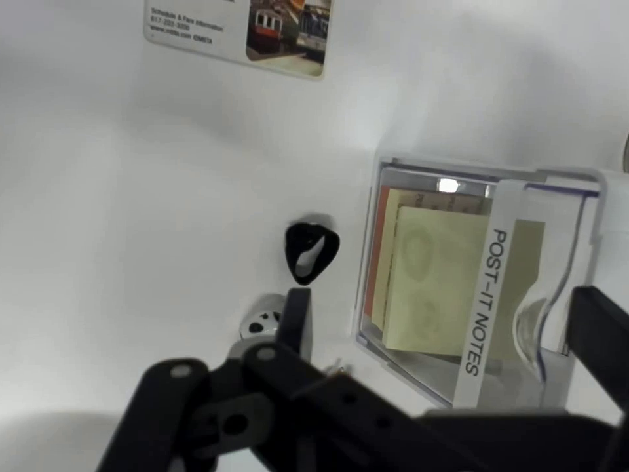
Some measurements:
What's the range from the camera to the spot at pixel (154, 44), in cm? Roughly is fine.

~20 cm

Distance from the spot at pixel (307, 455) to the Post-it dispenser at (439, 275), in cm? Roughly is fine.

~13 cm

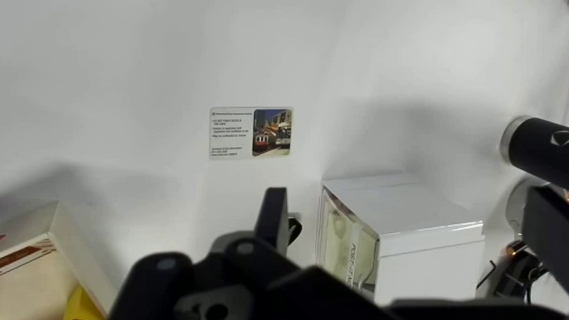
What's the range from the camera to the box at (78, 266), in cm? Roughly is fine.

~40 cm

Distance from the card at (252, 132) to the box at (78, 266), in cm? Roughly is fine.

~19 cm

